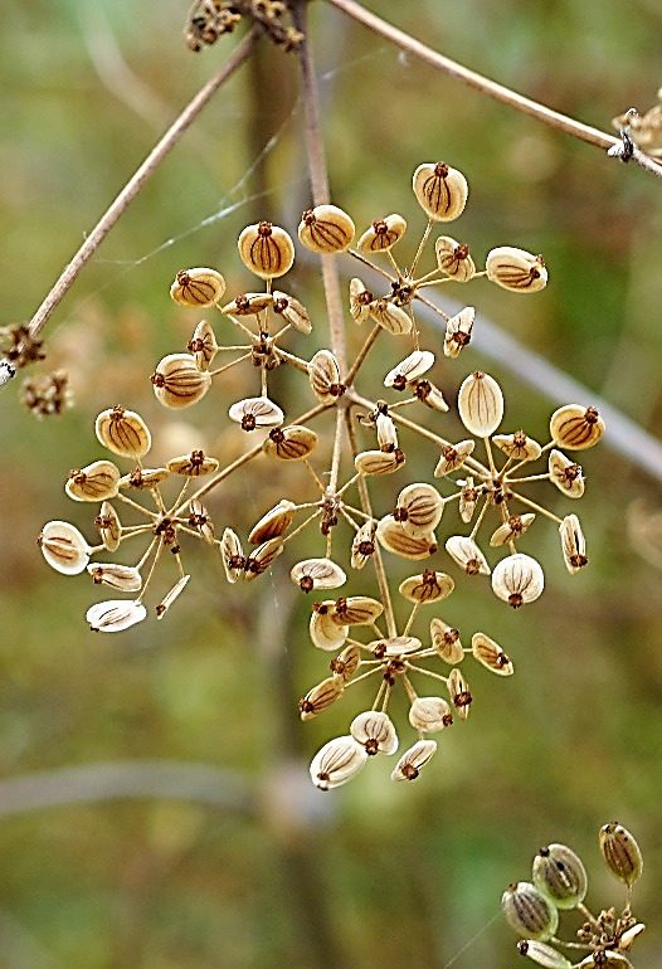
(1) From the image, estimate how long the dried brown branch at x=140, y=181 really is. Reply in plain English.
Solution: The maximum extent of the dried brown branch at x=140, y=181 is roughly 0.038m.
(2) Next, the distance between the brown ribbed seed at x=560, y=876 and the dried brown branch at x=140, y=181. Reply in plain English.
Solution: As the crow flies, the brown ribbed seed at x=560, y=876 to the dried brown branch at x=140, y=181 is 0.081m.
